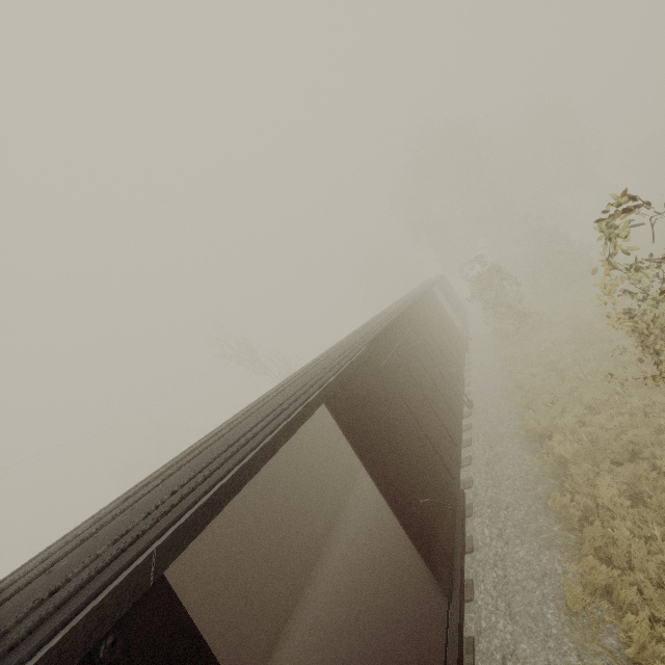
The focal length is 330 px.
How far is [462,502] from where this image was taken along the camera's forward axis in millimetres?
6453

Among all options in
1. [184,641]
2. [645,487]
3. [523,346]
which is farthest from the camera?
[523,346]

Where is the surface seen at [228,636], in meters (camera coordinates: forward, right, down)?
(5.37, -1.69, 4.91)

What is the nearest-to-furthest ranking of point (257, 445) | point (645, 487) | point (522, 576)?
point (257, 445)
point (522, 576)
point (645, 487)

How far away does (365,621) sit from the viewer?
205 inches

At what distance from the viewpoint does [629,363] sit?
10.8 meters

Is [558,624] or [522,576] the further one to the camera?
[522,576]

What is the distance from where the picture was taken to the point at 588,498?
22.7ft

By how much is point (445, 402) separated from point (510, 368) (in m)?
7.79

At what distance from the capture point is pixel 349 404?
5.18m

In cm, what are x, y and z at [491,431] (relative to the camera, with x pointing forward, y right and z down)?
(1093, 524, 326)

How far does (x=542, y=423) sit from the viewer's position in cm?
987

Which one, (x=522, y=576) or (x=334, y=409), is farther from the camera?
(x=522, y=576)

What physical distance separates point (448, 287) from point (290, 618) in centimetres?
2277

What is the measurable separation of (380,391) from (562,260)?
2166 centimetres

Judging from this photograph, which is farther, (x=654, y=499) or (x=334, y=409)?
(x=654, y=499)

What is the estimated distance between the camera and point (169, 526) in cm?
237

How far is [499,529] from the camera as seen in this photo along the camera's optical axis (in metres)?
7.16

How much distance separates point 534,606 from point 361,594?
9.23 ft
